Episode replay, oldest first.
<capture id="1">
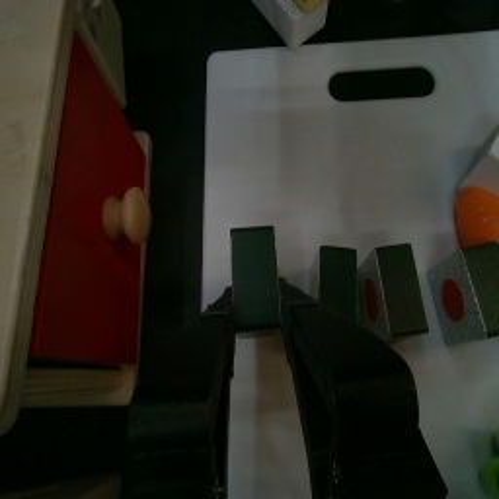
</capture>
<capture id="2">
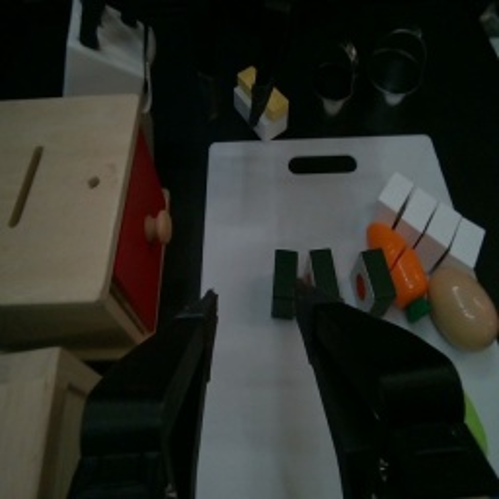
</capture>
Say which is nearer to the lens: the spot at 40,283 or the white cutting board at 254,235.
the spot at 40,283
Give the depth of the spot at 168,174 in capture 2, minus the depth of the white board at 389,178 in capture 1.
13.1 centimeters
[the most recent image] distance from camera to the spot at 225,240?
approx. 30.7 centimeters
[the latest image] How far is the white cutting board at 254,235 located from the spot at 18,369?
approx. 20.4 centimeters
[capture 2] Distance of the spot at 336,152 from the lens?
approx. 34.5 centimeters
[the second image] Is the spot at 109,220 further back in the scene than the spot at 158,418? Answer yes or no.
yes
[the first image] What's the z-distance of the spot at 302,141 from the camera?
approx. 22.8 centimeters
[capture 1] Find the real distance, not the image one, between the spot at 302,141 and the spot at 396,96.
approx. 7.6 centimeters
